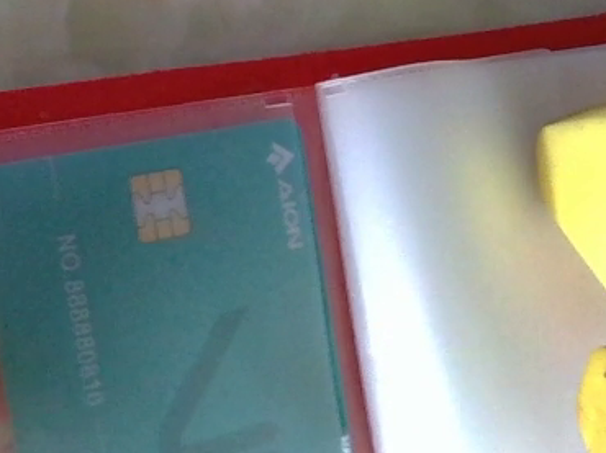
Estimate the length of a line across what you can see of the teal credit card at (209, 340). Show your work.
Physical size ≈ 5.3 cm
Edges: (2, 374), (329, 321)
Size in the image = √((329 - 2)² + (374 - 321)²) = 331 px
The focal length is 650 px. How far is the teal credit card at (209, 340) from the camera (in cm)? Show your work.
Depth = focal length · physical size / size in the image = 650 · 5.3 / 331 = 10.4 cm
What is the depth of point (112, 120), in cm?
10.3
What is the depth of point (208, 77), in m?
0.110
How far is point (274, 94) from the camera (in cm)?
11.2
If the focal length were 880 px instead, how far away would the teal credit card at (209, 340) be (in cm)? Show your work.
Depth = focal length · physical size / size in the image = 880 · 5.3 / 331 = 14.1 cm
